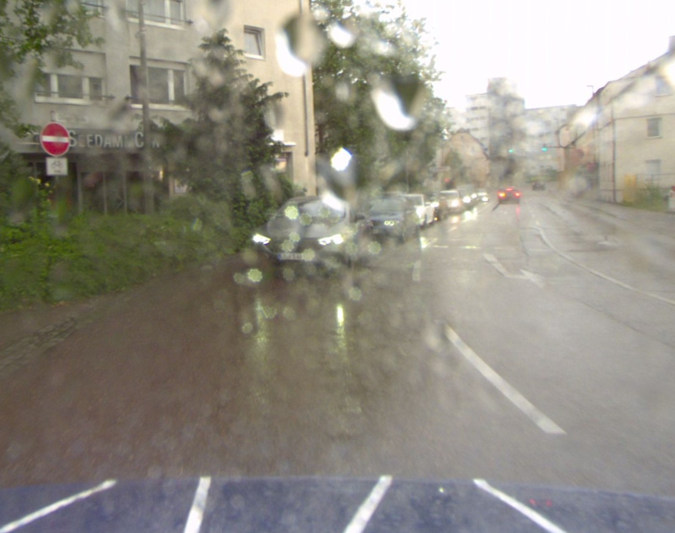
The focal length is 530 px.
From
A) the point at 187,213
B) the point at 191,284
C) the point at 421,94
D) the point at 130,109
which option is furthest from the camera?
the point at 421,94

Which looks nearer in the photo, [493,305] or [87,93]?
[493,305]

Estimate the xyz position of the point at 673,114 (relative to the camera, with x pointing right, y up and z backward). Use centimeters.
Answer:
(2198, 1072, -4244)

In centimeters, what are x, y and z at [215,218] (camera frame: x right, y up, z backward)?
(-292, 111, -1217)

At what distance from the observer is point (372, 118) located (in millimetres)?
31436

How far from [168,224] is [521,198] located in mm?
48103

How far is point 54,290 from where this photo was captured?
7426mm

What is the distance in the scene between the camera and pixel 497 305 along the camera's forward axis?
8551 millimetres

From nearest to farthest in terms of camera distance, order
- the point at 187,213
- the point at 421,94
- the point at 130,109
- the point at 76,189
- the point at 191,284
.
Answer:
the point at 191,284
the point at 187,213
the point at 130,109
the point at 76,189
the point at 421,94

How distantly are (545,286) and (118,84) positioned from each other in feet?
39.6

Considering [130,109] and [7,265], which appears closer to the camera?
[7,265]

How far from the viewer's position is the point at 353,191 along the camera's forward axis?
27.4 meters

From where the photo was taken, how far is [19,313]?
706 centimetres

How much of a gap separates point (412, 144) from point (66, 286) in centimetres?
3171

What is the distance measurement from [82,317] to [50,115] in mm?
8698

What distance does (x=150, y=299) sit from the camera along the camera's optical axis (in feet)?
29.2

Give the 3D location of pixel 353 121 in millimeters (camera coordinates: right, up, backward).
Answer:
(657, 8297, -30876)

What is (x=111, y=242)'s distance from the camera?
8.92 meters

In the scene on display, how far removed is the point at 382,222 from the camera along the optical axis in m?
16.6

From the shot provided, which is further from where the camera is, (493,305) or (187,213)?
(187,213)

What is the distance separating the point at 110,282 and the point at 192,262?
7.80 ft

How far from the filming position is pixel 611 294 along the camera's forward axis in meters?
10.1

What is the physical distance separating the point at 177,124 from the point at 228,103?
454 cm
